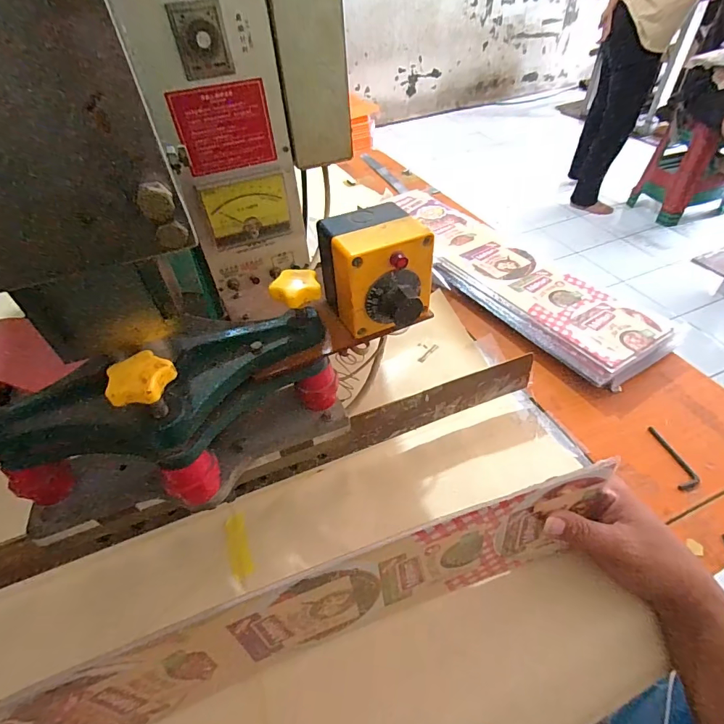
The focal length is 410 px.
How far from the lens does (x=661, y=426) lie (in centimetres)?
48.8

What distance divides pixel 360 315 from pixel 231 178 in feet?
0.905

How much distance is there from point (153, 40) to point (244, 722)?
0.579m

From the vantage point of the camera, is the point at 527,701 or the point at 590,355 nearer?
the point at 527,701

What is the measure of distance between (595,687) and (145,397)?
1.365 ft

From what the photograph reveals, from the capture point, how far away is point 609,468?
31.6 cm

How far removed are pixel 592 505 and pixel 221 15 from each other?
54.6 cm

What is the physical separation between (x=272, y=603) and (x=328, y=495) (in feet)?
0.531

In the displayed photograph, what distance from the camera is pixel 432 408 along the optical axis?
466mm

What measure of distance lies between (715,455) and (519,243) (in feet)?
7.680

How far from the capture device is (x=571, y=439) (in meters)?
0.483

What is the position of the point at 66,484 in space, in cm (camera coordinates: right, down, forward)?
(-23.3, 9.7, 32.7)

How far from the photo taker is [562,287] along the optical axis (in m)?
0.619

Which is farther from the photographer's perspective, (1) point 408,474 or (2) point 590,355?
(2) point 590,355

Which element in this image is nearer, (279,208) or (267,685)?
(267,685)

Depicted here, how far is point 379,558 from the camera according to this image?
0.975 ft

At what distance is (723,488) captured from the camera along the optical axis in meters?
0.429

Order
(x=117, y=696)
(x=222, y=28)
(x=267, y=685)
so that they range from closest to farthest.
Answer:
1. (x=117, y=696)
2. (x=267, y=685)
3. (x=222, y=28)

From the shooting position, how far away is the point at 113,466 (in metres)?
0.342

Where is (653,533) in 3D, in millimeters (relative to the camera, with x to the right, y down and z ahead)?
(235, 138, 334)

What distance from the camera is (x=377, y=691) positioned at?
34.8 centimetres

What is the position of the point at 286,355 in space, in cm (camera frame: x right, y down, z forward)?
(-5.9, -0.5, 32.3)

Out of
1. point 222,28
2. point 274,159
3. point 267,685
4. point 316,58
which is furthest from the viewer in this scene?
point 274,159
